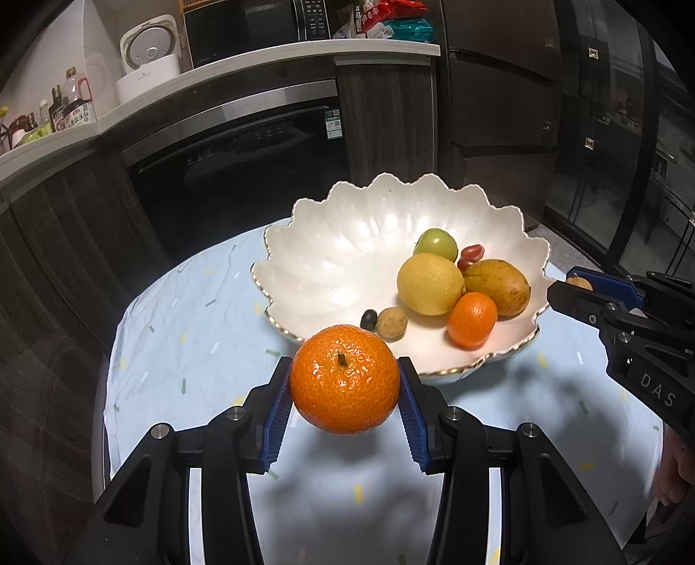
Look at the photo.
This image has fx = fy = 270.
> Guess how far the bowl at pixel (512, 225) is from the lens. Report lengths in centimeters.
24.8 centimeters, roughly.
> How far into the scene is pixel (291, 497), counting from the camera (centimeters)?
14.7 centimeters.
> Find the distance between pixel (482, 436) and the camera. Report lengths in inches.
Maybe 2.4 inches.
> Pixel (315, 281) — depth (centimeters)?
Estimated at 28.2 centimeters.
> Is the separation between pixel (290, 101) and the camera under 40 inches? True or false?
True.
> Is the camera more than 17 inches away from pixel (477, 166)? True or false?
True.
